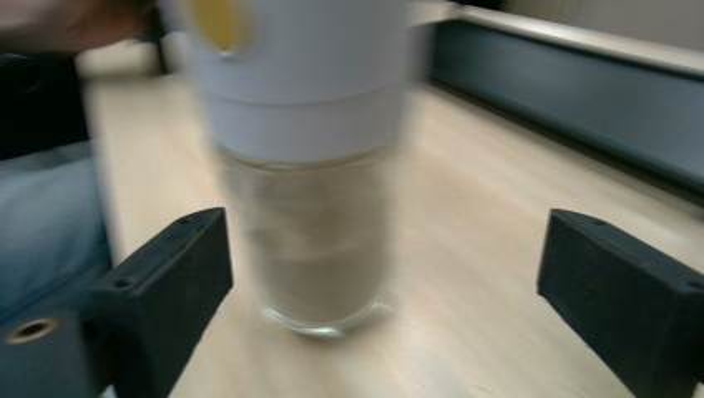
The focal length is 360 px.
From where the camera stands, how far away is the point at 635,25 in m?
1.130

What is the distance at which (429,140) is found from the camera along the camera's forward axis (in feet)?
1.018

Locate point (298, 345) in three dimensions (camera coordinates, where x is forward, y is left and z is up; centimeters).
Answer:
(16.9, 2.5, -6.9)

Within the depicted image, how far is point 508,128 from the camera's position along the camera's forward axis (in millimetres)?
324

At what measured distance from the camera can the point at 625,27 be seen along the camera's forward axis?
115.4cm

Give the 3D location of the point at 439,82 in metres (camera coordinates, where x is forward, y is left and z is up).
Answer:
(0.394, -0.096, 0.128)

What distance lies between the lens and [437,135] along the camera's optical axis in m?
0.317

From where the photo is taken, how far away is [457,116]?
34.5 centimetres

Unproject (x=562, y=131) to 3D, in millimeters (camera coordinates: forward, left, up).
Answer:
(303, -177, 57)

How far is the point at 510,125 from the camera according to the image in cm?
33.0

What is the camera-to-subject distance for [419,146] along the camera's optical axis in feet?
0.992

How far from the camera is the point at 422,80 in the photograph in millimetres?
407
